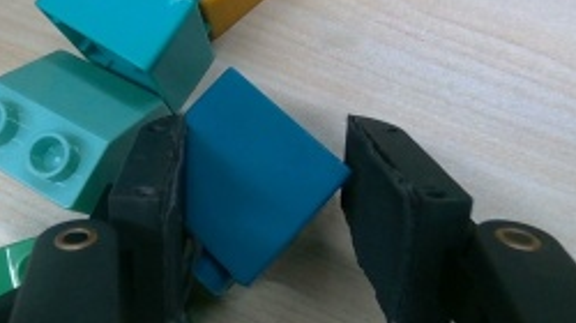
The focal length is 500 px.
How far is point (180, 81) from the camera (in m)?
0.123
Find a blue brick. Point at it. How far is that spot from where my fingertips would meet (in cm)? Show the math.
Where the fingertips would meet: at (264, 151), depth ≈ 11.2 cm
Blue brick: at (256, 176), depth ≈ 9.0 cm
Forward = object depth - fingertip depth = 9.0 - 11.2 = -2.2 cm
Right of the fingertips ≈ -0.3 cm
Down from the fingertips ≈ 0.3 cm
Distance = sqrt(forward^2 + right^2 + down^2) = sqrt((-2.2)^2 + (-0.3)^2 + 0.3^2) = 2.2 cm
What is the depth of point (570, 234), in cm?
11.5
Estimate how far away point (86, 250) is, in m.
0.066
